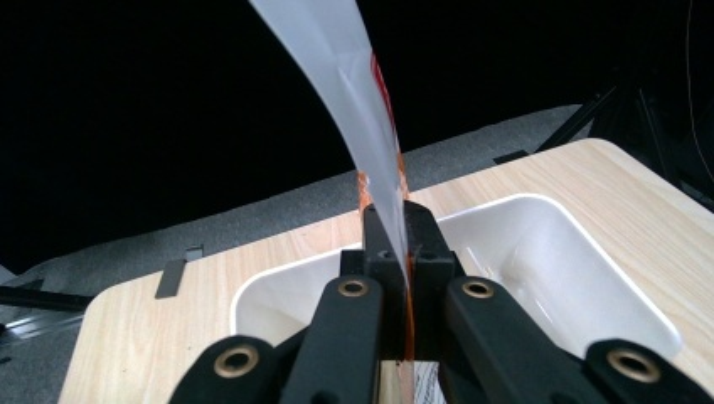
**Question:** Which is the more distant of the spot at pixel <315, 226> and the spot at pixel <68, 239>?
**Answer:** The spot at pixel <68, 239> sits farther back.

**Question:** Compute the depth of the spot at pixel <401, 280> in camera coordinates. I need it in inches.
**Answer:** About 3.1 in.

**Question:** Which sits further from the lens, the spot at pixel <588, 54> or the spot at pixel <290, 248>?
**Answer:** That would be the spot at pixel <588, 54>.

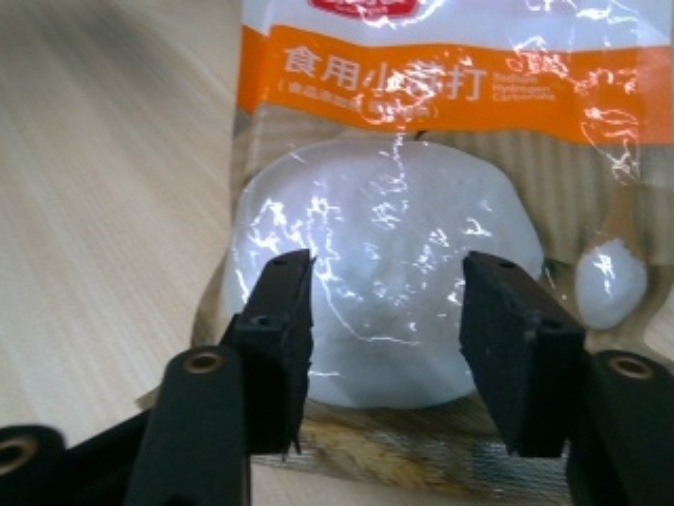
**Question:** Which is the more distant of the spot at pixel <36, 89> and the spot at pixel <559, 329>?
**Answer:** The spot at pixel <36, 89> sits farther back.

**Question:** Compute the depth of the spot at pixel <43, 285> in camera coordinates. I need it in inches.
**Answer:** About 6.6 in.

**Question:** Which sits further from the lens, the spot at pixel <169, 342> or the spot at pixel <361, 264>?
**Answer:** That would be the spot at pixel <169, 342>.

